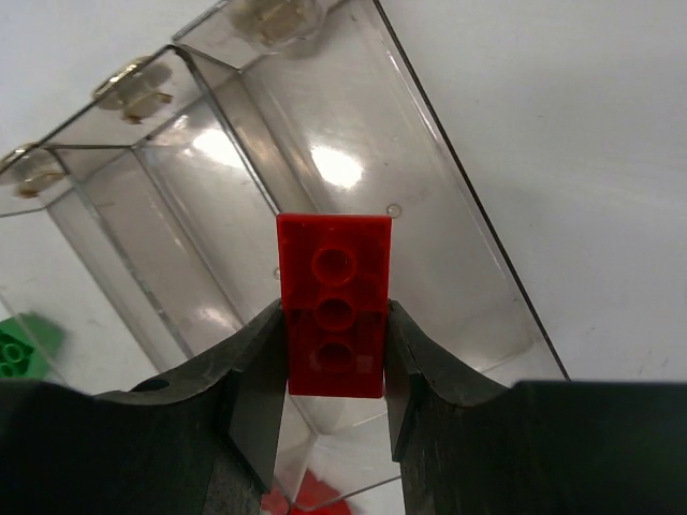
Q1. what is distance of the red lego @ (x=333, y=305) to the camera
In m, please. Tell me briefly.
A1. Roughly 0.131 m.

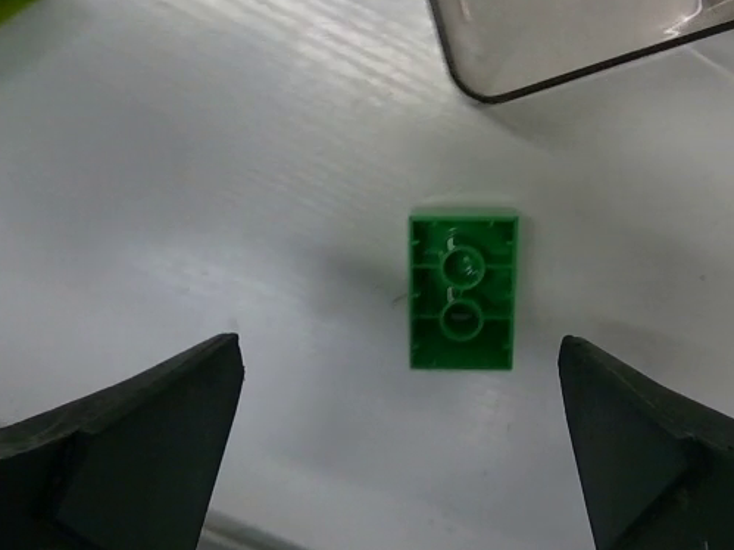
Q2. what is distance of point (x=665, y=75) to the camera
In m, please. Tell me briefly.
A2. Roughly 0.164 m.

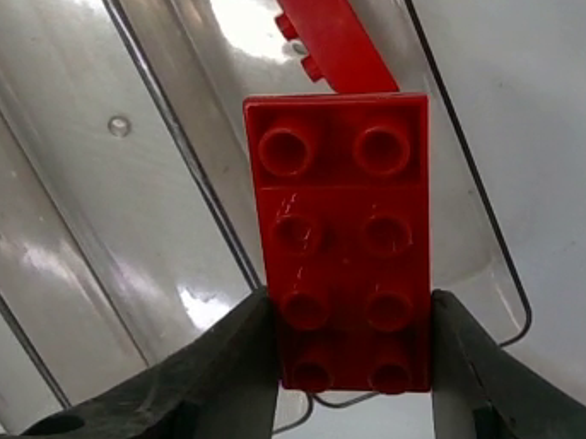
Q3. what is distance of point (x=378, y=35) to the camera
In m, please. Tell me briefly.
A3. Roughly 0.247 m.

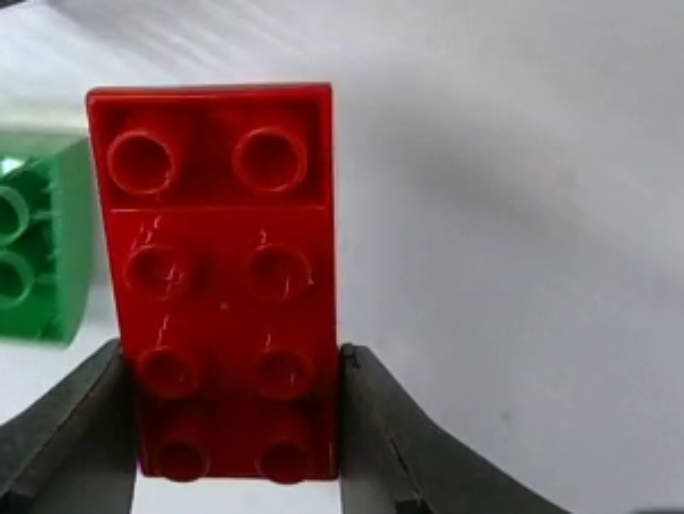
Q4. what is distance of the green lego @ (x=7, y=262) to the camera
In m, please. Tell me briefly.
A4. Roughly 0.206 m.

